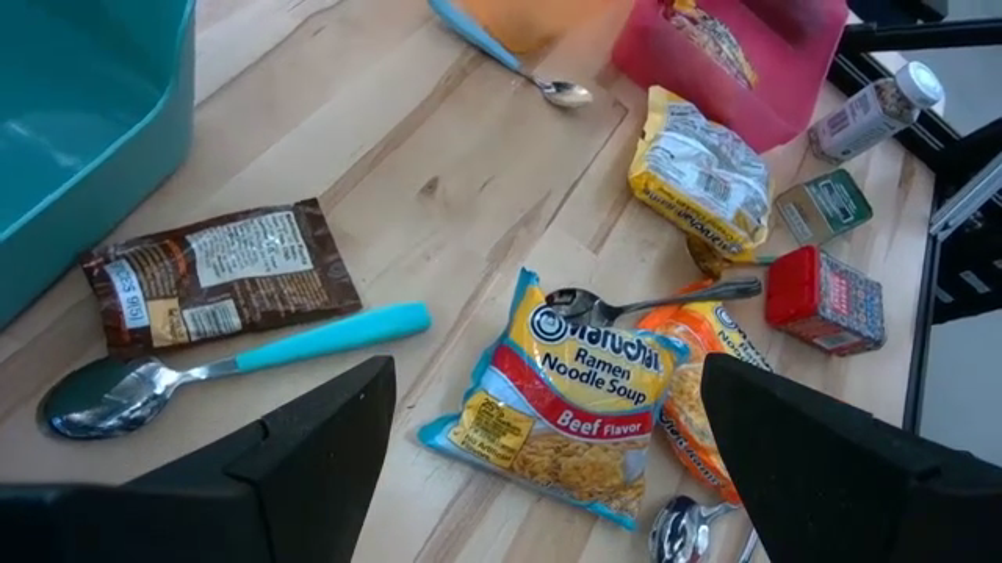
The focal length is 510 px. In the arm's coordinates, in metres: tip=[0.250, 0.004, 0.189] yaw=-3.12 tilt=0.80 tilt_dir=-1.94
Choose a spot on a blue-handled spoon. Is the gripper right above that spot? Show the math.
Blue-handled spoon: at (110, 398)
Spot straight below the gripper: (393, 443)
Error right in the image ~ -0.136 m
Error up in the image ~ 0.015 m
Image right, in the arm's axes = (cos(yaw), sin(yaw)) = (cos(-3.12), sin(-3.12)) = (-1.000, -0.022)
Image up, in the arm's axes = (-sin(yaw), cos(yaw)) = (0.022, -1.000)
Move = error right * image right + error up * image up = -0.136 * (-1.000, -0.022) + 0.015 * (0.022, -1.000) = (0.136, -0.012) m
New position = tip + move = (0.250, 0.004) + (0.136, -0.012) = (0.386, -0.008) m
Distance to move = sqrt(0.136**2 + (-0.012)**2) = 0.137 m
Lined up (within 0.02 m)? 0.137 >= 0.02, so no
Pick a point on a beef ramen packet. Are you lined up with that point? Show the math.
Beef ramen packet: at (551, 424)
Spot straight below the gripper: (393, 443)
Error right in the image ~ 0.078 m
Error up in the image ~ 0.009 m
Image right, in the arm's axes = (cos(yaw), sin(yaw)) = (cos(-3.12), sin(-3.12)) = (-1.000, -0.022)
Image up, in the arm's axes = (-sin(yaw), cos(yaw)) = (0.022, -1.000)
Move = error right * image right + error up * image up = 0.078 * (-1.000, -0.022) + 0.009 * (0.022, -1.000) = (-0.078, -0.011) m
New position = tip + move = (0.250, 0.004) + (-0.078, -0.011) = (0.172, -0.007) m
Distance to move = sqrt((-0.078)**2 + (-0.011)**2) = 0.079 m
Lined up (within 0.02 m)? 0.079 >= 0.02, so no
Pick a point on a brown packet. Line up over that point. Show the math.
Brown packet: at (235, 274)
Spot straight below the gripper: (393, 443)
Error right in the image ~ -0.094 m
Error up in the image ~ 0.084 m
Image right, in the arm's axes = (cos(yaw), sin(yaw)) = (cos(-3.12), sin(-3.12)) = (-1.000, -0.022)
Image up, in the arm's axes = (-sin(yaw), cos(yaw)) = (0.022, -1.000)
Move = error right * image right + error up * image up = -0.094 * (-1.000, -0.022) + 0.084 * (0.022, -1.000) = (0.096, -0.082) m
New position = tip + move = (0.250, 0.004) + (0.096, -0.082) = (0.346, -0.078) m
Distance to move = sqrt(0.096**2 + (-0.082)**2) = 0.126 m
Already lined up (within 0.02 m)? 0.126 >= 0.02, so no
